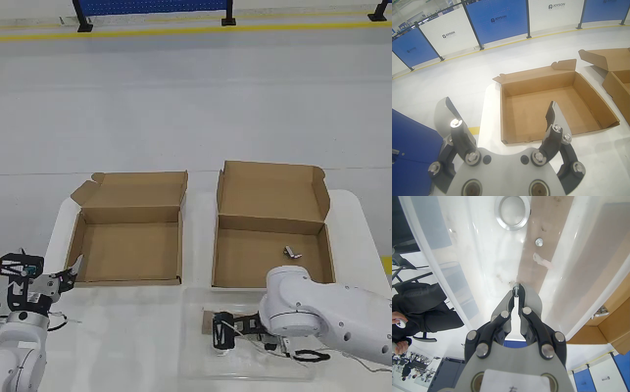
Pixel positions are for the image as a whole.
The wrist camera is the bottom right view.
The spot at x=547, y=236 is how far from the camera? Maybe 15.0 cm.
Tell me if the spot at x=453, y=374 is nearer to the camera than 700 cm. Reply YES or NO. YES
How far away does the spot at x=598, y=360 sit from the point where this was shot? The depth is 271.2 cm.
